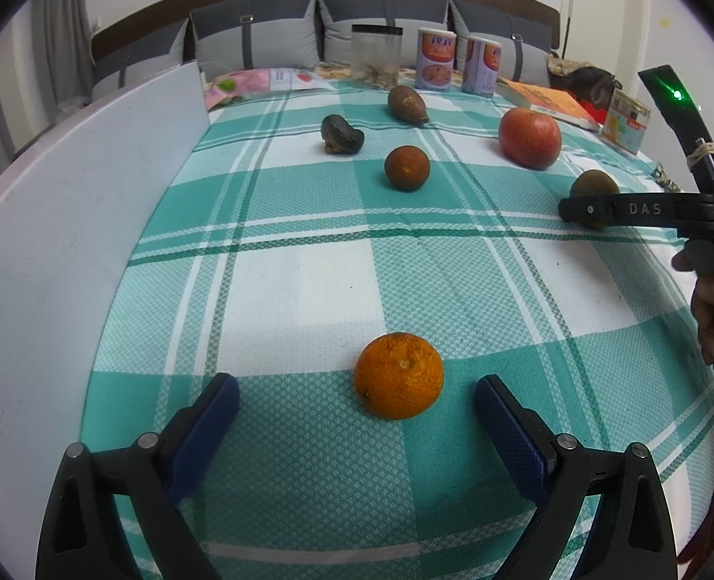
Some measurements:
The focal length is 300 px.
Of the spot at 238,332 and the spot at 306,214, the one with the larger depth is the spot at 306,214.
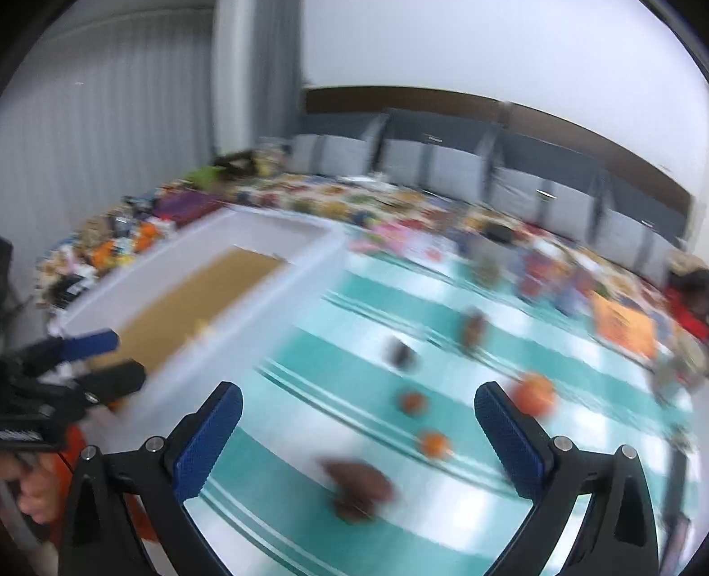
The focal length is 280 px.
Of the spot at 312,438 and the spot at 149,147, the one with the larger depth is the spot at 149,147.
